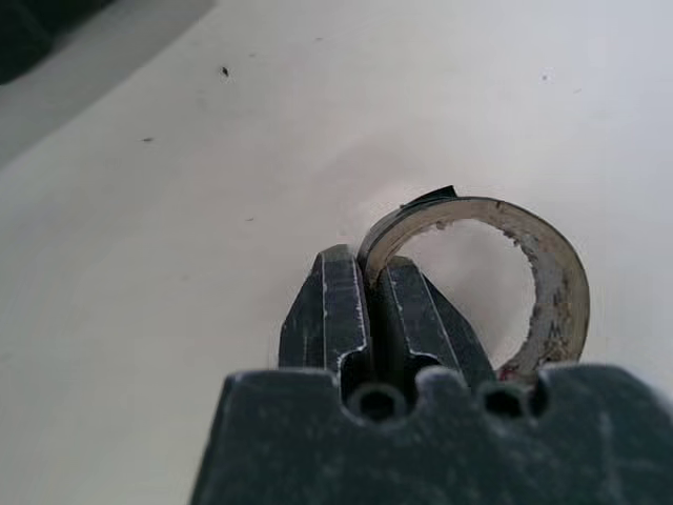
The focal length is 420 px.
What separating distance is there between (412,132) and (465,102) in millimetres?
21

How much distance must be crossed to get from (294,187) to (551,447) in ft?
0.283

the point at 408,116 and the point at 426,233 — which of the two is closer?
the point at 426,233

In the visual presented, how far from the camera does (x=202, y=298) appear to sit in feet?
0.353

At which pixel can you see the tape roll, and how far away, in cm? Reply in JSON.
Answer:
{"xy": [478, 284], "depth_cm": 9.6}

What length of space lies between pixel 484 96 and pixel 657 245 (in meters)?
0.063

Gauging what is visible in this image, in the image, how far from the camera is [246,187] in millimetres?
116

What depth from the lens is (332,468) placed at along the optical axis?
4.7 cm

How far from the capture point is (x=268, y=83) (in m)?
0.125

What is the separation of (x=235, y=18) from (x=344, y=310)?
0.104 m

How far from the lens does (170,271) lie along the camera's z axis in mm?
109

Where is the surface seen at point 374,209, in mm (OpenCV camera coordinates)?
(11, -11, 112)

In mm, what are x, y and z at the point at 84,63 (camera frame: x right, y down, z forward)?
(-72, -54, 120)

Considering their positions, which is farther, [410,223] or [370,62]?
[370,62]

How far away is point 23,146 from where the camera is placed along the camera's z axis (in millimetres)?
112

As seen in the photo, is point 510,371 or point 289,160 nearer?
point 510,371

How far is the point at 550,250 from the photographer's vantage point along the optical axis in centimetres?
9.5

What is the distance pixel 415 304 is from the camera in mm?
78
